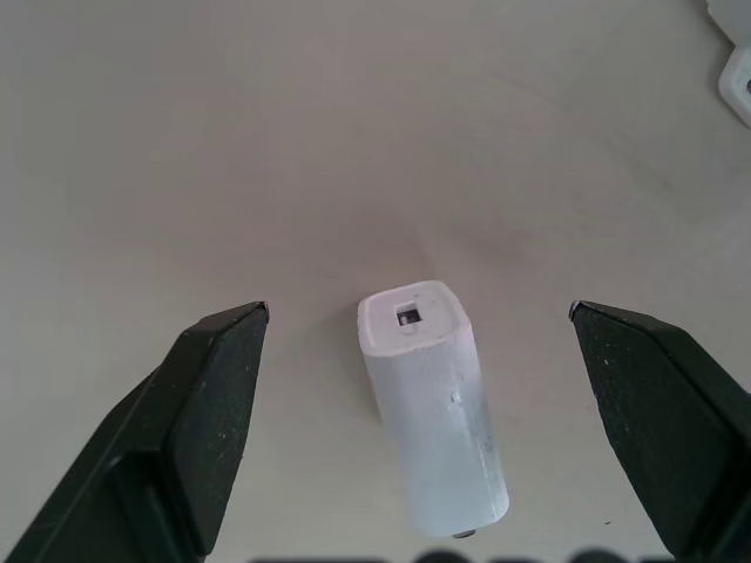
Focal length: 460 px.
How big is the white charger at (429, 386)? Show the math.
Physical size ≈ 6.4 cm
Opposite edges: (402, 286), (471, 534)
Size in the image = sqrt((471 - 402)^2 + (534 - 286)^2) = 257 px
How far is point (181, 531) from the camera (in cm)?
6.3
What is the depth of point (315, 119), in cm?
11.0
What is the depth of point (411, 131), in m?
0.112
